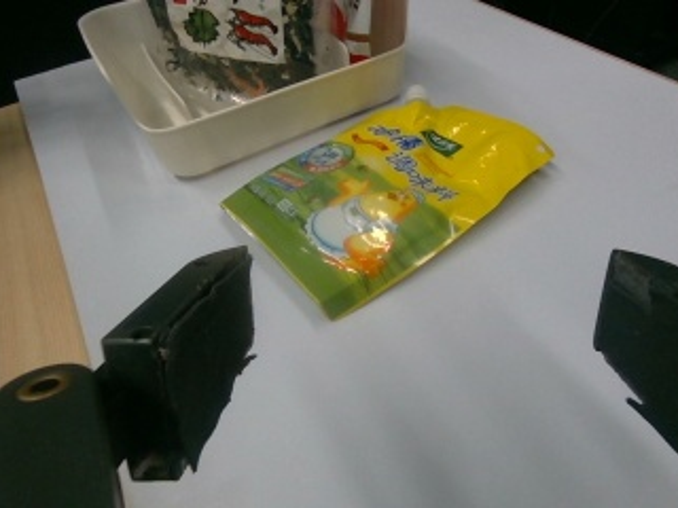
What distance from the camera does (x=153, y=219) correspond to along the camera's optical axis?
0.345m

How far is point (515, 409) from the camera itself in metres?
0.215

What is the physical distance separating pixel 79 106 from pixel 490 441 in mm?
476

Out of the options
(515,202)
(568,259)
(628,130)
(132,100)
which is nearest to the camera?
(568,259)

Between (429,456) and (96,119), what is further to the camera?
(96,119)

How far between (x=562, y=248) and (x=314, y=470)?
0.631 feet

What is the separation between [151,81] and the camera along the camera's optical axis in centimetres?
41.4

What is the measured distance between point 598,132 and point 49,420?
39.4 cm

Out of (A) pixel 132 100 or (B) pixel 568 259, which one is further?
(A) pixel 132 100

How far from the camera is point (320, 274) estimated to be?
0.266 m

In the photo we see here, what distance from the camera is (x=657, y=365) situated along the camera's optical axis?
72 mm

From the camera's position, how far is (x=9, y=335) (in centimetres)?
31.5

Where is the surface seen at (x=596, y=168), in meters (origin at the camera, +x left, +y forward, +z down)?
(-0.188, 0.319, -0.063)

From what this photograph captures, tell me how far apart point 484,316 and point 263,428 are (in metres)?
0.130

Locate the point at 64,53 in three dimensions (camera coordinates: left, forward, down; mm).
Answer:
(662, 1172, -487)

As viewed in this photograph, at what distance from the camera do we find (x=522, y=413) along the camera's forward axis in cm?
21.3

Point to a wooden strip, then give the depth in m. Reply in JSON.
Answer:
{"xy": [22, 236], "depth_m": 0.378}

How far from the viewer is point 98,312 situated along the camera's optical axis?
29.4 cm
